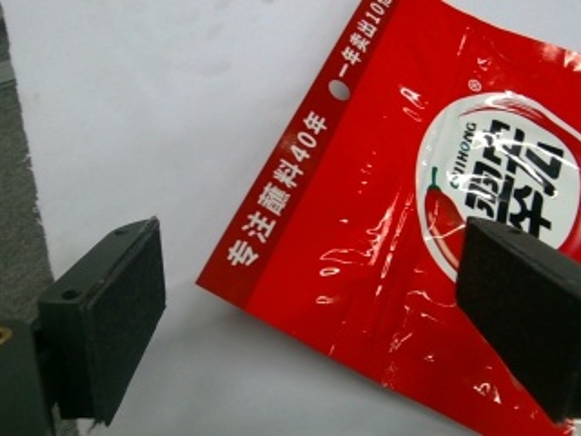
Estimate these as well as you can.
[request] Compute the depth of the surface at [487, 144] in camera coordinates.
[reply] That's 5.7 inches.
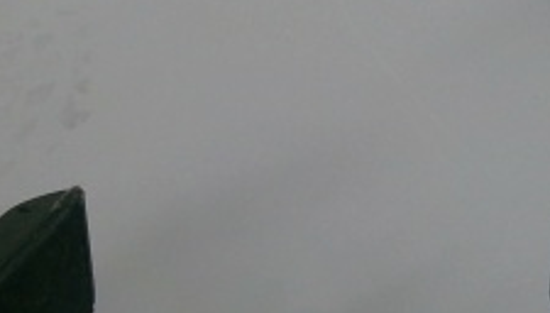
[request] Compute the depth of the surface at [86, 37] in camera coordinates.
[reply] That's 11.0 inches.
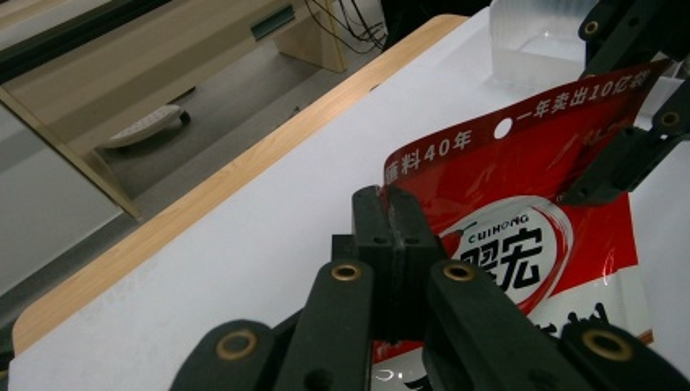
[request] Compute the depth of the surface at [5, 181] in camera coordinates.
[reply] That's 41.9 inches.
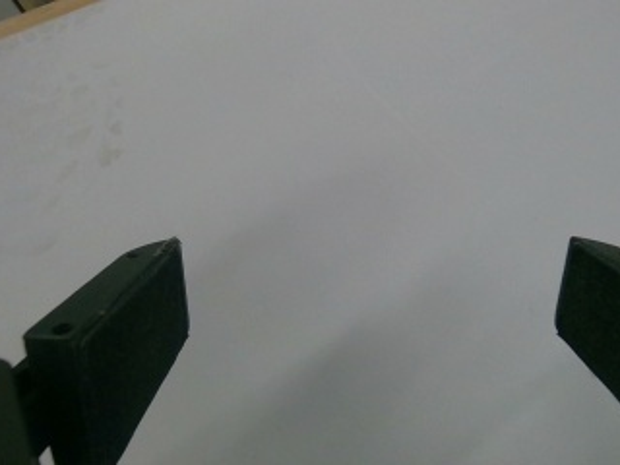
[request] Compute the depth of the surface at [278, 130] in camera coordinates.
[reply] That's 8.4 inches.
